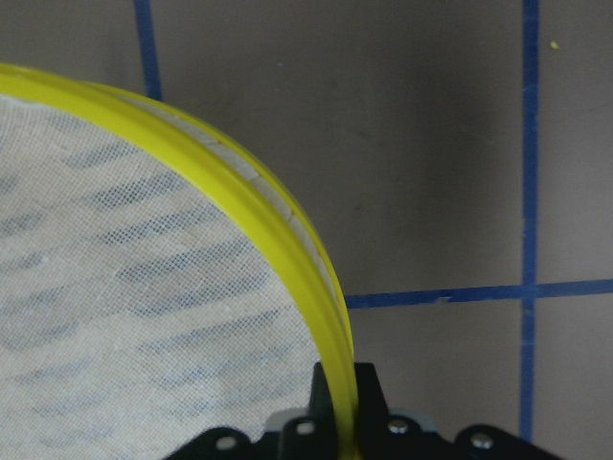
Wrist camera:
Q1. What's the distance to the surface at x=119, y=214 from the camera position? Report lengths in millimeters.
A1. Somewhere near 147 mm.

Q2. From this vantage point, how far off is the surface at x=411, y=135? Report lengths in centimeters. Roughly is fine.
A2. Approximately 29 cm.

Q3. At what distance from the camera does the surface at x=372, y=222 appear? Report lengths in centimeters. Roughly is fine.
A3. Looks like 30 cm.

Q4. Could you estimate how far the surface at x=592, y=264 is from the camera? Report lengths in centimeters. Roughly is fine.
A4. 30 cm or so.

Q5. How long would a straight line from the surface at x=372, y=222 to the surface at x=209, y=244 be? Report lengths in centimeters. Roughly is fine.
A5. roughly 17 cm

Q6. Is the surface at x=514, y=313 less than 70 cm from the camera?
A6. Yes.

